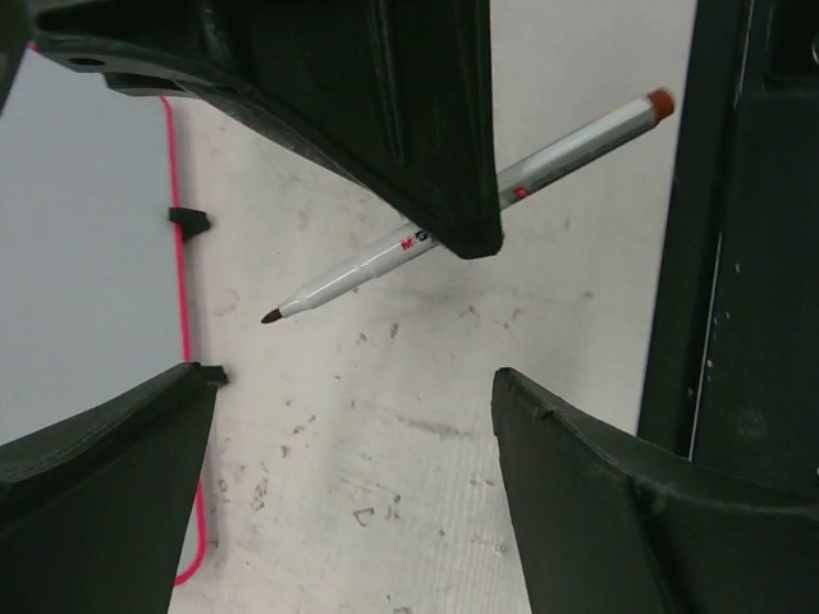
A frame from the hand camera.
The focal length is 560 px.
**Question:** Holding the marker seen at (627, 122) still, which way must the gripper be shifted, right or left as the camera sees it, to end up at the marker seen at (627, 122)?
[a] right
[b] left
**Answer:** [a] right

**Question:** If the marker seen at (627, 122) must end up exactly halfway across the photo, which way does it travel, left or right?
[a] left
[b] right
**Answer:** [a] left

